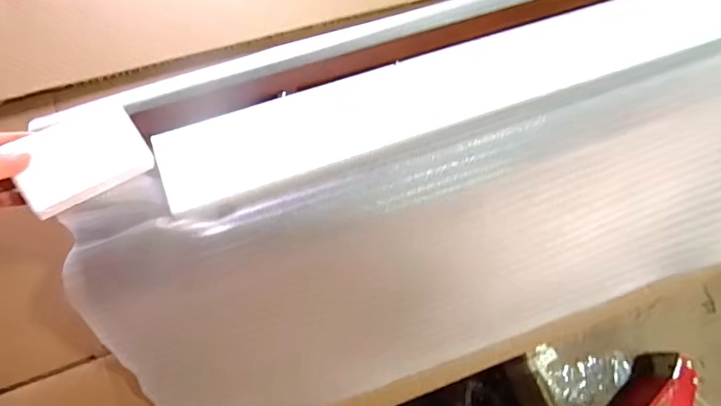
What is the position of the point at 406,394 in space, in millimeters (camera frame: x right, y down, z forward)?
(57, 254, 570)

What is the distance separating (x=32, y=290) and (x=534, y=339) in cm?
69.7

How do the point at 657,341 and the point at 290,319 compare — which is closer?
the point at 290,319

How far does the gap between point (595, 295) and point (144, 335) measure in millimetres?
599

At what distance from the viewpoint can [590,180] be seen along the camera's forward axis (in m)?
0.556

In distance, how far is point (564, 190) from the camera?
1.807 feet

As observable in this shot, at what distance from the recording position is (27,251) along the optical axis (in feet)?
1.716

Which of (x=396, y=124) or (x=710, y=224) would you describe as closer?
(x=396, y=124)

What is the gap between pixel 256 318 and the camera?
50.5 cm

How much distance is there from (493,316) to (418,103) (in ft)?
0.991

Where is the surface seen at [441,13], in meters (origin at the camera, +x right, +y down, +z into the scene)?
(0.099, -0.241, 0.557)

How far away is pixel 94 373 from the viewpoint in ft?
1.662

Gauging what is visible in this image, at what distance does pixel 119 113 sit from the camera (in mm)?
417

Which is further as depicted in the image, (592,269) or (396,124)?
(592,269)

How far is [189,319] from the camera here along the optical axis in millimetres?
486

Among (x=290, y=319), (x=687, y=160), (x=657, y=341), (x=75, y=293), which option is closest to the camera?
(x=75, y=293)

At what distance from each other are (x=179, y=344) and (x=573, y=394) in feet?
1.797

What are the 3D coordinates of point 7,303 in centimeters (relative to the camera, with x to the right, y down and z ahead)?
(-46.7, 13.3, 51.3)

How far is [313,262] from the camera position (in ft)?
1.613

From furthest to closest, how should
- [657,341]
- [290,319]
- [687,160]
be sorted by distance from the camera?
[657,341] → [687,160] → [290,319]

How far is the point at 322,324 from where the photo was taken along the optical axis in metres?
0.530

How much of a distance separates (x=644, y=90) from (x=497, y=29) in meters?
0.185

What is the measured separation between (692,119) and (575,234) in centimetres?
19.1
